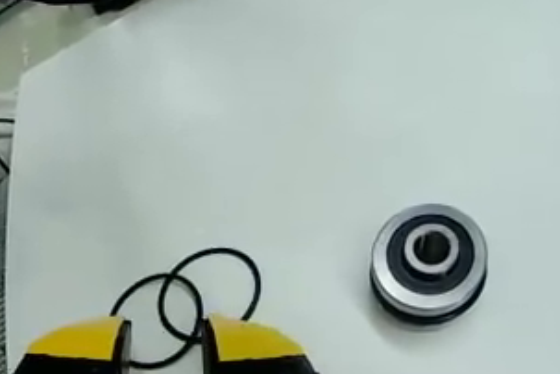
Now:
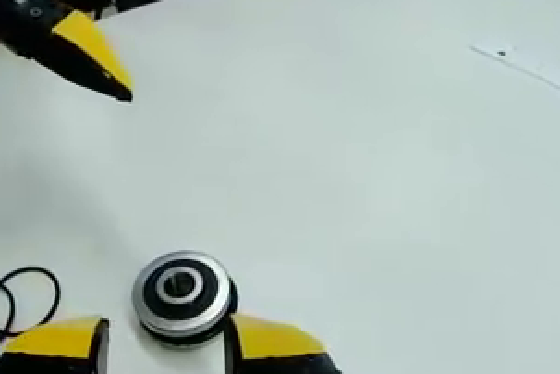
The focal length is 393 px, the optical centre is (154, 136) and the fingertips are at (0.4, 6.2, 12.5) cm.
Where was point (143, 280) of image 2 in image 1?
[384, 243]
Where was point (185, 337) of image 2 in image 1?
[434, 316]
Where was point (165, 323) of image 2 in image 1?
[414, 298]
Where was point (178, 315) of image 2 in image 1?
[429, 288]
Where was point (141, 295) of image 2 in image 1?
[384, 262]
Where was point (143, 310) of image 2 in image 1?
[387, 281]
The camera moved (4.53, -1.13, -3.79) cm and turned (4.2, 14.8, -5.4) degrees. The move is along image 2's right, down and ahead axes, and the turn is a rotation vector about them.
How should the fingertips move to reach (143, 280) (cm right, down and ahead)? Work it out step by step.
Match in image 1: (384, 243)
Lens distortion: too large to triangulate
Depth: about 16.0 cm
Right of the camera: about -0.5 cm
Down from the camera: about 6.1 cm
Offset = (right, down, depth) - fingertips = (-0.5, 6.1, 16.0) - (0.4, 6.2, 12.5) = (-0.9, -0.1, 3.5) cm
Between the fingers? no
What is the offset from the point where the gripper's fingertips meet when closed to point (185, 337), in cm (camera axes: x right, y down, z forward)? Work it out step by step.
Match in image 1: (434, 316)
Lens distortion: too large to triangulate
Depth: about 14.0 cm
Right of the camera: about 1.2 cm
Down from the camera: about 7.9 cm
Offset = (right, down, depth) - fingertips = (1.2, 7.9, 14.0) - (0.4, 6.2, 12.5) = (0.8, 1.7, 1.5) cm
Between the fingers? maybe
